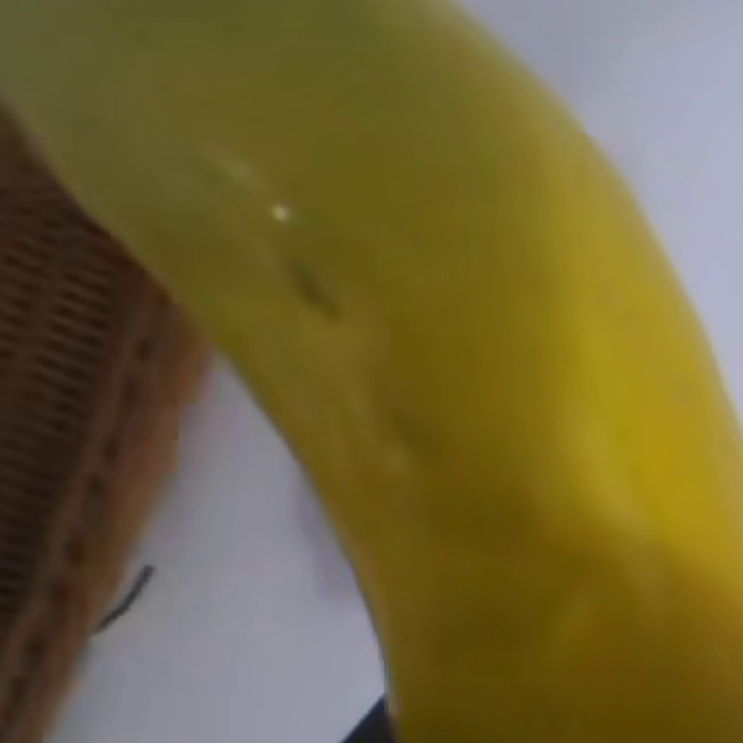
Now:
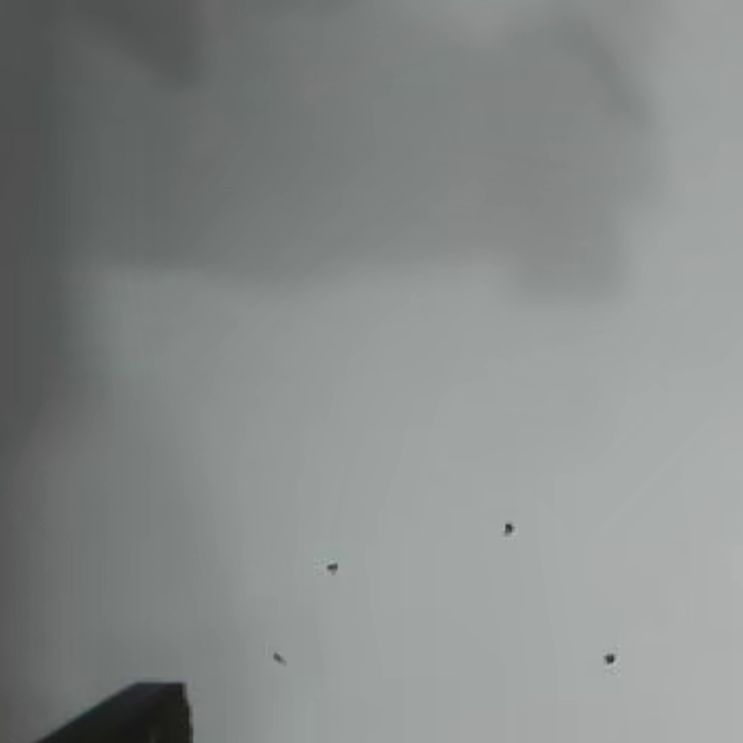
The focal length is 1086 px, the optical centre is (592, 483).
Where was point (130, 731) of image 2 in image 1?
on the gripper
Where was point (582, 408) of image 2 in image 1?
out of view
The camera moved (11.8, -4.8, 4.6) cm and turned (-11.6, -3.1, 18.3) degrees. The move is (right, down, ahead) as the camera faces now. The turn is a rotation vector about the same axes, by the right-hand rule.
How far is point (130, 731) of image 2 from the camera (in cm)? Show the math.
Match in image 1: it moves with the camera, so can't triangulate
Depth ~ 10.4 cm
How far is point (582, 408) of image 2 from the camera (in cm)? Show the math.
Match in image 1: out of view, so can't triangulate
Depth ~ 28.4 cm
